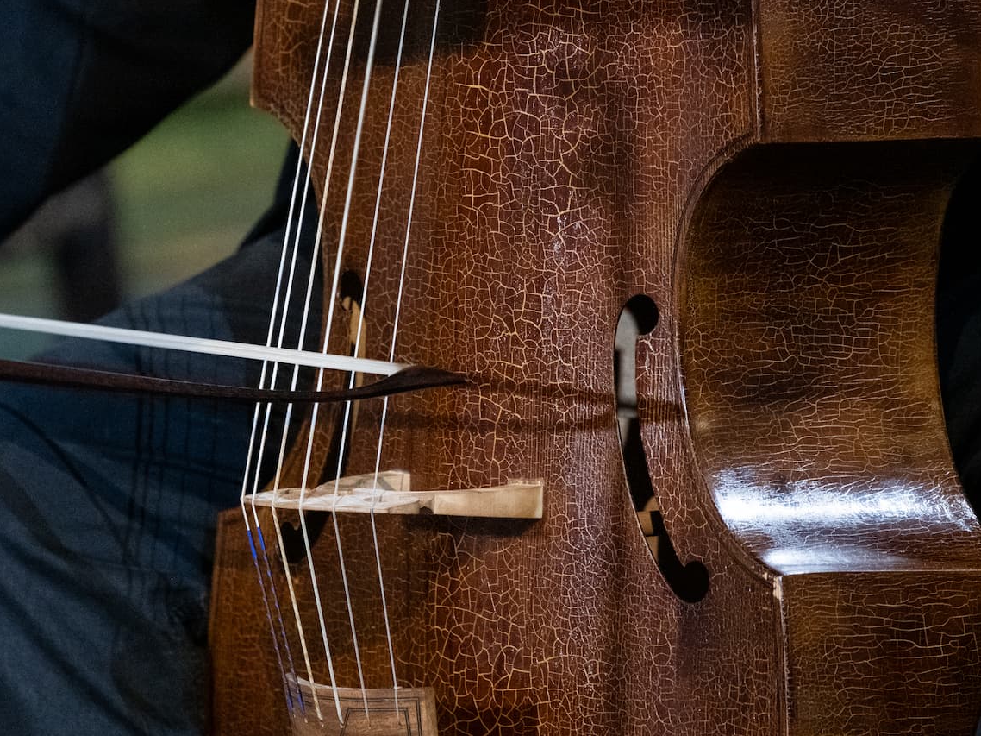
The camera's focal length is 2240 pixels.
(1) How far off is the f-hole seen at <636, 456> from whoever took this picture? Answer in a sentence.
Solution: The z-distance from the camera to the f-hole seen at <636, 456> is 40 inches.
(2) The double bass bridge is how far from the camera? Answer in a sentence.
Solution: In this image, the depth of the double bass bridge is roughly 38 inches.
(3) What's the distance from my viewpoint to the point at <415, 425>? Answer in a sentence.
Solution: By my estimate, the point at <415, 425> is 39 inches from the camera.
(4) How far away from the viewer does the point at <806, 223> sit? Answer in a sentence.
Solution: Seen from the camera, the point at <806, 223> lies at a depth of 38 inches.
